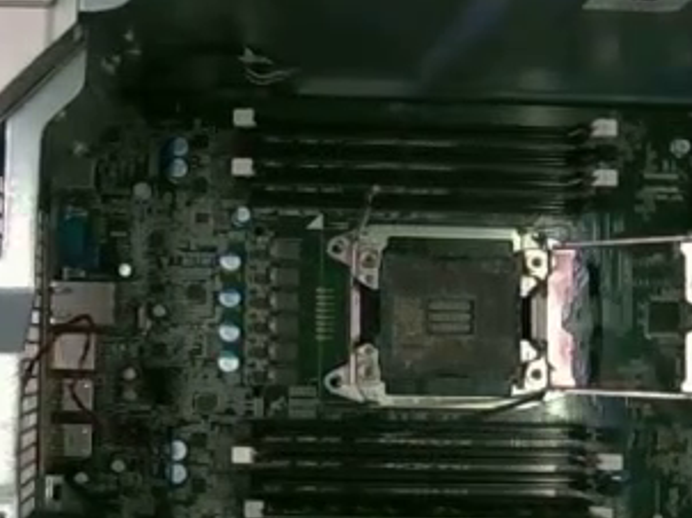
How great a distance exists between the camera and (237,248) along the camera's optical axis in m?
0.377

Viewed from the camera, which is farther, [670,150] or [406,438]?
[670,150]

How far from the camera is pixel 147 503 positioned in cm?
36.2

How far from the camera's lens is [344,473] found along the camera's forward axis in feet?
1.227

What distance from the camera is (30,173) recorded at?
0.235m

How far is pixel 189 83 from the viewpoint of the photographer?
1.209 ft

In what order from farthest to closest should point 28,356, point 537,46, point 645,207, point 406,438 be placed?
point 645,207
point 406,438
point 537,46
point 28,356

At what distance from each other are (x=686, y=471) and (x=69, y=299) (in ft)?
0.871

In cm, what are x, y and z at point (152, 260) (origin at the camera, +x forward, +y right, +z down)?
(37.2, -8.1, 0.0)

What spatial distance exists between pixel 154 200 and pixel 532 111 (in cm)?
16.5

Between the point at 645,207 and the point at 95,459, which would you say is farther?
the point at 645,207

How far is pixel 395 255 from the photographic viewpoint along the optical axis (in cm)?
38.4

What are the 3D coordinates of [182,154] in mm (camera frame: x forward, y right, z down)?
(377, -69, -44)

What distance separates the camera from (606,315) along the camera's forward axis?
0.401m

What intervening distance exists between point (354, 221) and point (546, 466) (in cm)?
12.9

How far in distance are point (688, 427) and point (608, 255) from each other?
8.0cm

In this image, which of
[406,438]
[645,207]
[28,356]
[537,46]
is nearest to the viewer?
[28,356]

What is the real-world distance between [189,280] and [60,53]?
153mm

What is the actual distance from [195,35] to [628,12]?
13.7cm

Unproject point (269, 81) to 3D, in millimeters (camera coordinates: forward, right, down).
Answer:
(371, -32, -72)

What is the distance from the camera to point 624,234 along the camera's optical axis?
1.327 ft

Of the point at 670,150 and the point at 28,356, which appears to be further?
the point at 670,150

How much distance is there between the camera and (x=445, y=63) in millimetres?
352
